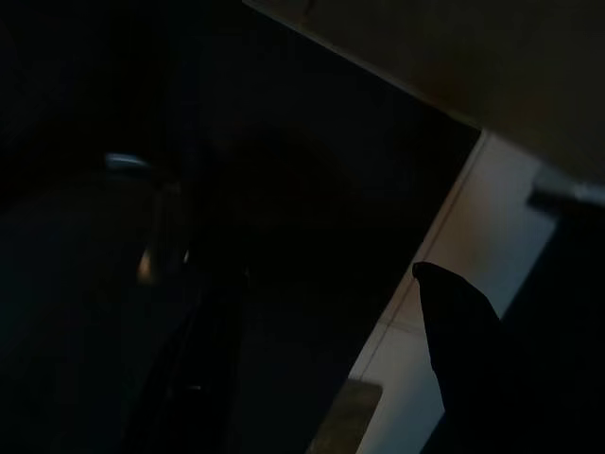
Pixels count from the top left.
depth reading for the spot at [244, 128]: 0.605 m.
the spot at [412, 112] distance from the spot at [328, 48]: 0.173 m.
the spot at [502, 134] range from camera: 0.636 m.
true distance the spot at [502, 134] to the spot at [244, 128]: 0.429 m.
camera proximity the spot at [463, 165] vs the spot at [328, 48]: The spot at [328, 48].
